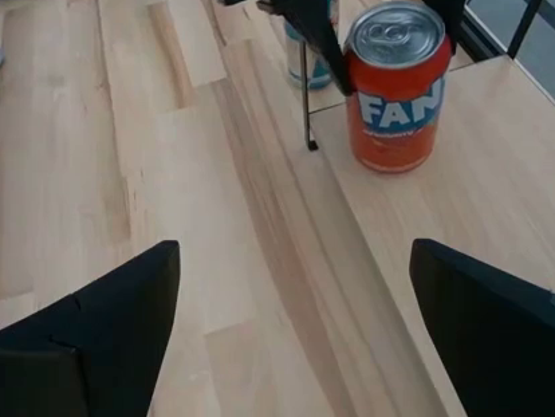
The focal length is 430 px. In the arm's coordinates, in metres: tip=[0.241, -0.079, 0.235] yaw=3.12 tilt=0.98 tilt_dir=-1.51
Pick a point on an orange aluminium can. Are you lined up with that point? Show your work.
Orange aluminium can: at (398, 43)
Spot straight below the gripper: (318, 401)
Gap right in the picture ~ 0.063 m
Gap up in the picture ~ 0.163 m
Picture right, in the arm's axes = (cos(yaw), sin(yaw)) = (cos(3.12), sin(3.12)) = (-1.000, 0.022)
Picture up, in the arm's axes = (-sin(yaw), cos(yaw)) = (-0.022, -1.000)
Move = gap right * picture right + gap up * picture up = 0.063 * (-1.000, 0.022) + 0.163 * (-0.022, -1.000) = (-0.067, -0.162) m
Target = tip + move = (0.241, -0.079) + (-0.067, -0.162) = (0.174, -0.241) m
Length of the move = sqrt((-0.067)**2 + (-0.162)**2) = 0.175 m
Lined up (within 0.02 m)? 0.175 >= 0.02, so no
